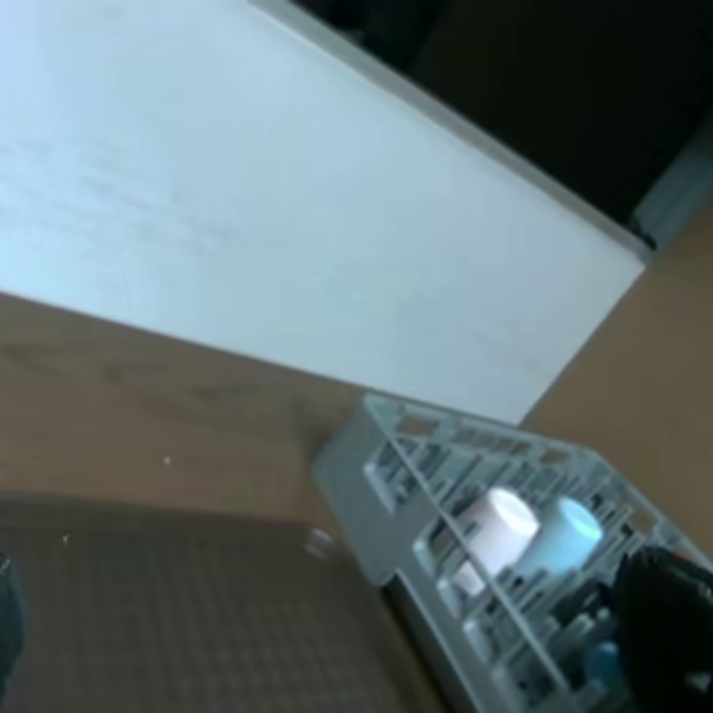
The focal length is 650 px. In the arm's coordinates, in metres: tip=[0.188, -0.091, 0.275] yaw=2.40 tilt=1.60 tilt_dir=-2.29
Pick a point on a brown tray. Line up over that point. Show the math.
Brown tray: pixel (203, 612)
Going straight down, the gripper lands: below the image
Offset right in the image ~ 0.077 m
Offset up in the image ~ 0.265 m
Image right, in the arm's axes = (cos(yaw), sin(yaw)) = (cos(2.40), sin(2.40)) = (-0.737, 0.675)
Image up, in the arm's axes = (-sin(yaw), cos(yaw)) = (-0.675, -0.737)
Move = offset right * image right + offset up * image up = 0.077 * (-0.737, 0.675) + 0.265 * (-0.675, -0.737) = (-0.236, -0.143) m
Target = tip + move = (0.188, -0.091) + (-0.236, -0.143) = (-0.048, -0.234) m
Distance to move = sqrt((-0.236)**2 + (-0.143)**2) = 0.276 m
Already lined up (within 0.02 m)? 0.276 >= 0.02, so no
